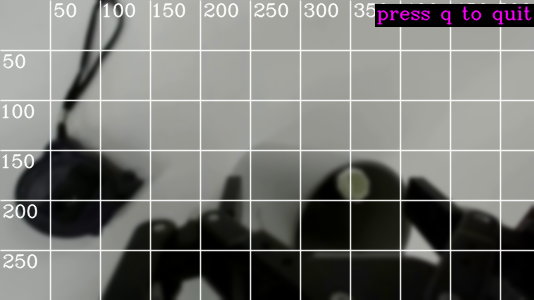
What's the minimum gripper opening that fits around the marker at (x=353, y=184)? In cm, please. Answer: 1.6
